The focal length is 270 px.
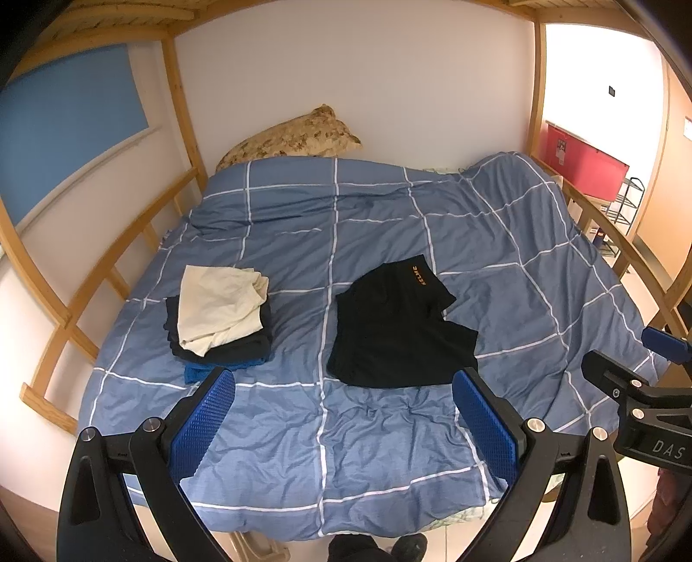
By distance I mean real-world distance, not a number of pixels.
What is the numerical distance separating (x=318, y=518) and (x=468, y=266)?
0.767m

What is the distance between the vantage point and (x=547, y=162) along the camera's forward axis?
1.013m

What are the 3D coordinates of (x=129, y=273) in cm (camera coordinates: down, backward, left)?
(-7.7, -80.4, 85.0)

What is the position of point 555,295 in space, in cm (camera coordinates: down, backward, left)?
(0.5, -60.9, -63.6)

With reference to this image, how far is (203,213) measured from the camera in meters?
0.954

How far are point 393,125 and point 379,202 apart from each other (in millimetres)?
508

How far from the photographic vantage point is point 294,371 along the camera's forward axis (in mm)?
576

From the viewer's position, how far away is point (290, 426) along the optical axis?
18.70 inches

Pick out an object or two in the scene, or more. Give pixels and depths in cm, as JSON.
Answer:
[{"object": "patterned pillow", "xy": [294, 138], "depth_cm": 91.1}, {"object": "blue checked duvet", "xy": [498, 242], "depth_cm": 80.1}]

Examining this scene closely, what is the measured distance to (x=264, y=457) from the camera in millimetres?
421

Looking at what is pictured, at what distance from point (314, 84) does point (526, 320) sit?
4.258 ft

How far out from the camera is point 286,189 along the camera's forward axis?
919mm

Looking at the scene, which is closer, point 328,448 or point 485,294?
point 328,448

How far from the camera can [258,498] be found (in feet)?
1.170

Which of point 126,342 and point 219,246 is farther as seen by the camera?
point 219,246

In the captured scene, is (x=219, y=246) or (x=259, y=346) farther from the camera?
(x=219, y=246)

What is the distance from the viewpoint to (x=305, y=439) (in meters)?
0.452

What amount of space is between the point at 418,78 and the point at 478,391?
139.9 cm
